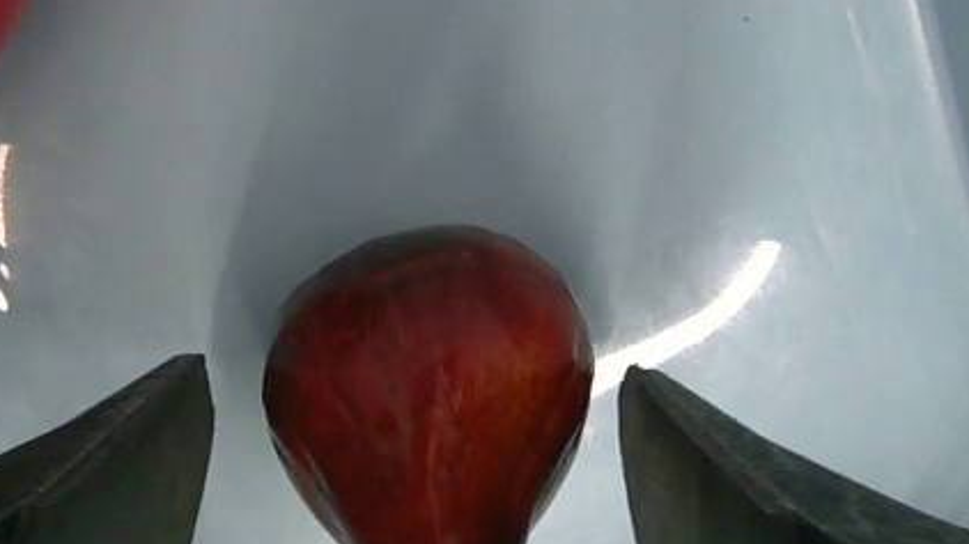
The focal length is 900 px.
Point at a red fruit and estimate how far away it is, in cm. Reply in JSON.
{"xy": [428, 384], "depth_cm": 11.6}
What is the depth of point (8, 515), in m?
0.08
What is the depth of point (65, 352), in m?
0.16
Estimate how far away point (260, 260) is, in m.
0.15
